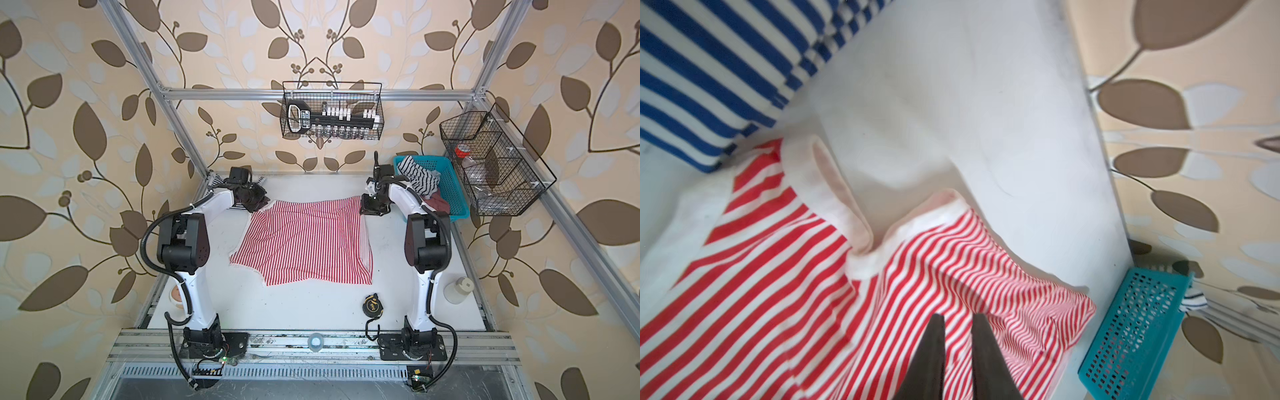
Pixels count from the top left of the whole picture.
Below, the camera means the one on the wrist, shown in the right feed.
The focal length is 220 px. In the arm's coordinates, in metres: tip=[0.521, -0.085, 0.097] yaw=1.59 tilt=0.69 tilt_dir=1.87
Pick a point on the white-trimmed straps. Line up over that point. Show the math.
White-trimmed straps: at (834, 193)
Going straight down, the gripper lands at: (890, 257)
Offset right in the image: about -0.025 m
Offset up in the image: about 0.041 m
Image right, in the arm's axes = (cos(yaw), sin(yaw)) = (cos(1.59), sin(1.59)) = (-0.019, 1.000)
Image up, in the arm's axes = (-sin(yaw), cos(yaw)) = (-1.000, -0.019)
Move = offset right * image right + offset up * image up = -0.025 * (-0.019, 1.000) + 0.041 * (-1.000, -0.019) = (-0.041, -0.026) m
Goal = tip + move = (0.521, -0.085) + (-0.041, -0.026) = (0.480, -0.111) m
Distance to move = sqrt((-0.041)^2 + (-0.026)^2) = 0.049 m
Already lined up (within 0.02 m)? 0.049 >= 0.02, so no
